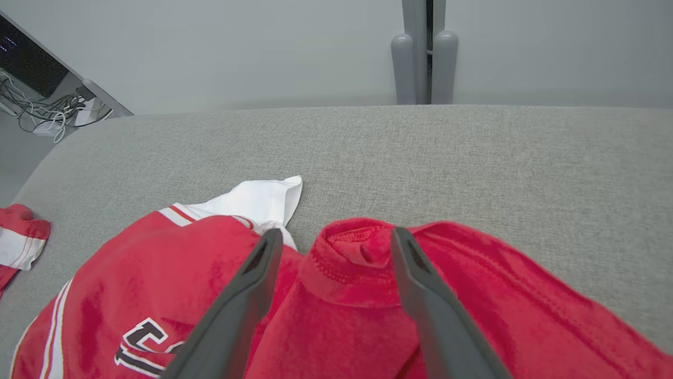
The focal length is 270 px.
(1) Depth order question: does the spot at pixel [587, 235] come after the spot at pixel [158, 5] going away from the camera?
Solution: no
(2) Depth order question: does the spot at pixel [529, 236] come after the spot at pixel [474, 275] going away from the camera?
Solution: yes
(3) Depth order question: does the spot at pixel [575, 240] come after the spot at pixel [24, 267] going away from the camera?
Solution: no
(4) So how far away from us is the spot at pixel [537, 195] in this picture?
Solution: 0.17 meters
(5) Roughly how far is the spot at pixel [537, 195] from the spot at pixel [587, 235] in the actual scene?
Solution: 0.03 meters
